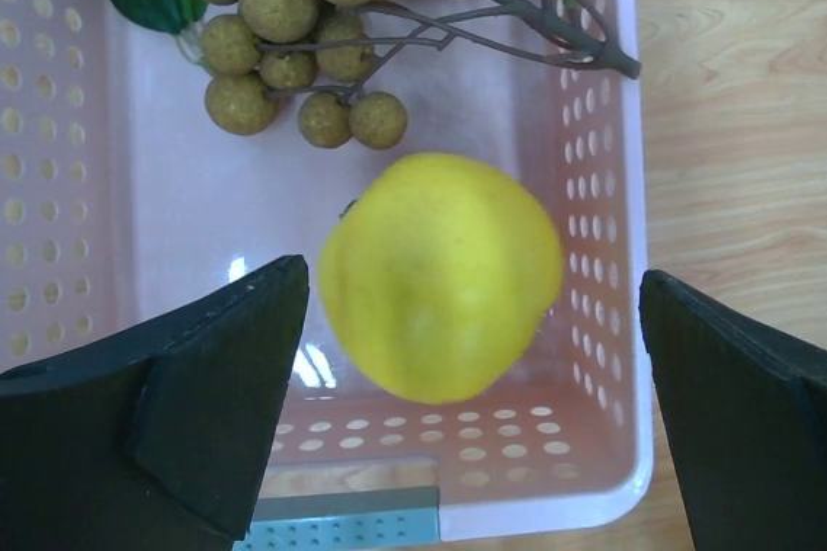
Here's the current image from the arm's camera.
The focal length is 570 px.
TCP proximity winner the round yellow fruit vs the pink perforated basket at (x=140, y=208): The round yellow fruit.
